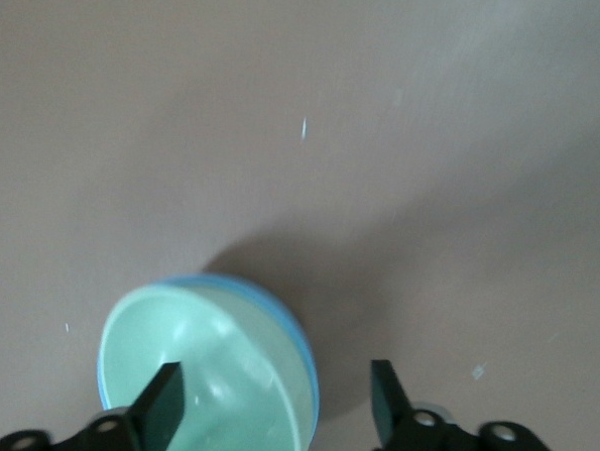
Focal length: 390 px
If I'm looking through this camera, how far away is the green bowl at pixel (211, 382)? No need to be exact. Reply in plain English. The range from the camera to the green bowl at pixel (211, 382) is 23 cm.
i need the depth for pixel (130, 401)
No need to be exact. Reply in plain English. The camera's distance to pixel (130, 401) comes out to 21 cm.
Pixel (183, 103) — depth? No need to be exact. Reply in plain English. In this image, the depth of pixel (183, 103) is roughly 25 cm.
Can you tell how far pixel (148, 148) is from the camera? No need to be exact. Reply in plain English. Along the camera's viewing axis, pixel (148, 148) is 26 cm out.
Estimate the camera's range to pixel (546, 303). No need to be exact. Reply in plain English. From the viewpoint of this photo, pixel (546, 303) is 22 cm away.
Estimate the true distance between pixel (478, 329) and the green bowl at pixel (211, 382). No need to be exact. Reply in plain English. The real-world distance between pixel (478, 329) and the green bowl at pixel (211, 382) is approximately 16 cm.
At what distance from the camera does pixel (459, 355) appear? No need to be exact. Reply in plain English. The depth of pixel (459, 355) is 24 cm.
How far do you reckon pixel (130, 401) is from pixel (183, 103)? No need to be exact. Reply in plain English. The actual distance between pixel (130, 401) and pixel (183, 103) is close to 18 cm.
